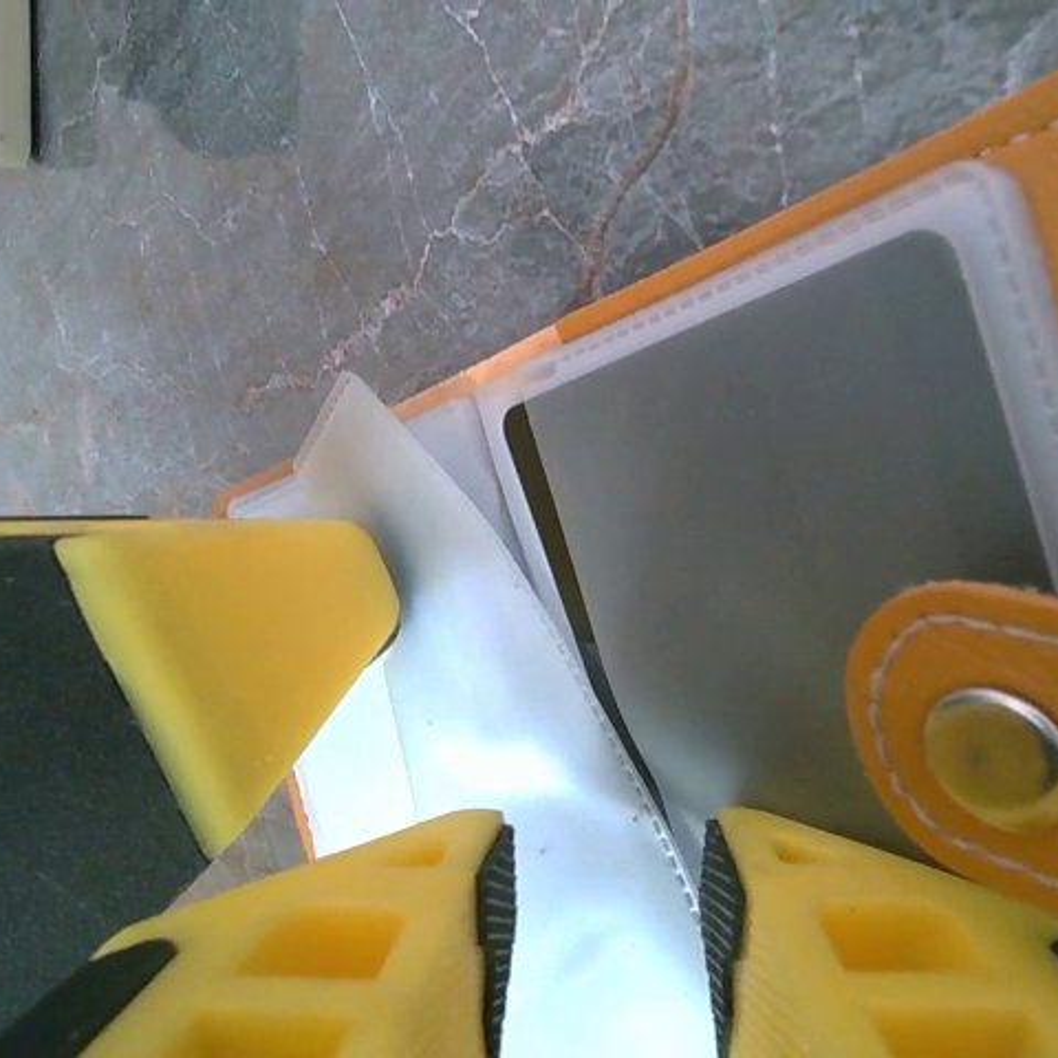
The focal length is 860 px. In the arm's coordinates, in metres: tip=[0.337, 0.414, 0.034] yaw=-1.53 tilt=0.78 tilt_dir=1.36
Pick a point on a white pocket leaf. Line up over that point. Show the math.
White pocket leaf: at (490, 684)
Spot straight below the gripper: (650, 820)
Error right in the picture ~ -0.025 m
Error up in the picture ~ 0.009 m
Picture right, in the arm's axes = (cos(yaw), sin(yaw)) = (cos(-1.53), sin(-1.53)) = (0.041, -0.999)
Picture up, in the arm's axes = (-sin(yaw), cos(yaw)) = (0.999, 0.041)
Move = error right * picture right + error up * picture up = -0.025 * (0.041, -0.999) + 0.009 * (0.999, 0.041) = (0.008, 0.025) m
Goal = tip + move = (0.337, 0.414) + (0.008, 0.025) = (0.345, 0.439) m
Length of the move = sqrt(0.008**2 + 0.025**2) = 0.026 m
Lined up to begin with (within 0.02 m)? 0.026 >= 0.02, so no
